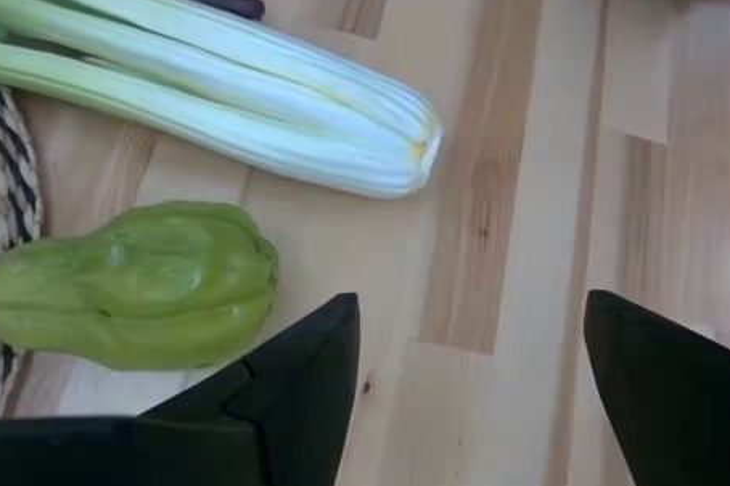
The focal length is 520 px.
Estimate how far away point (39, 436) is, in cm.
3.6
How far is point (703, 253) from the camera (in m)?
0.292
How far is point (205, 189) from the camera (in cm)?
24.5
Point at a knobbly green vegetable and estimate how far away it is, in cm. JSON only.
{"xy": [132, 285], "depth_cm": 17.3}
